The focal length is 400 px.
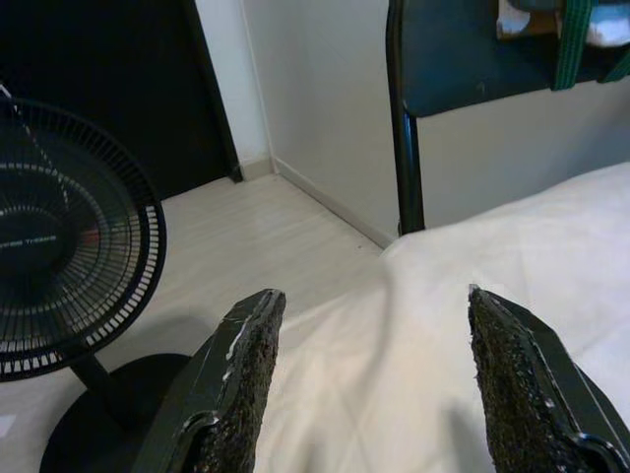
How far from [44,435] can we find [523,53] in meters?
1.035

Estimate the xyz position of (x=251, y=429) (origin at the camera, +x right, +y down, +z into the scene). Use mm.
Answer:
(-14, 41, 84)

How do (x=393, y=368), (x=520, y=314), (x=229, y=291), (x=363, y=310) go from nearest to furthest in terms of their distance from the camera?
1. (x=520, y=314)
2. (x=393, y=368)
3. (x=363, y=310)
4. (x=229, y=291)

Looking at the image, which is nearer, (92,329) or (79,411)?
(92,329)

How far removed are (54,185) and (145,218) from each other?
119 millimetres

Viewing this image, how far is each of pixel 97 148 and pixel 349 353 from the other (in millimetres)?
482

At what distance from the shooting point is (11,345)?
0.492 m

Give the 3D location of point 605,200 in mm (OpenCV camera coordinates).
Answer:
(179, -22, 248)

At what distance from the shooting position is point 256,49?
122.1 centimetres

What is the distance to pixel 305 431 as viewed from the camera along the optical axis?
20.2 cm

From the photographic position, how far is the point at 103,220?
55.0 cm

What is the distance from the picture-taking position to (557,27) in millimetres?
288

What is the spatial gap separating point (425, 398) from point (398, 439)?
2.2 centimetres

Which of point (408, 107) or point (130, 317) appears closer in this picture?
point (408, 107)

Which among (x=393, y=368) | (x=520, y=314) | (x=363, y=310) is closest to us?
(x=520, y=314)

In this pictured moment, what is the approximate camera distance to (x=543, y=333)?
8.3 centimetres

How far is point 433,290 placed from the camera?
9.06 inches

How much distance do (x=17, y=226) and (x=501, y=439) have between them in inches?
22.43

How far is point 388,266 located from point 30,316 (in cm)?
48.3

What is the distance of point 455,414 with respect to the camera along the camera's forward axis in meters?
0.167

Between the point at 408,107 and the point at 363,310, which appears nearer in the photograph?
the point at 363,310

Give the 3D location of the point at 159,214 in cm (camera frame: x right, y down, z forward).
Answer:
(-23.8, -3.1, 59.2)

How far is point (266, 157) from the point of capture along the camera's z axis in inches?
57.67
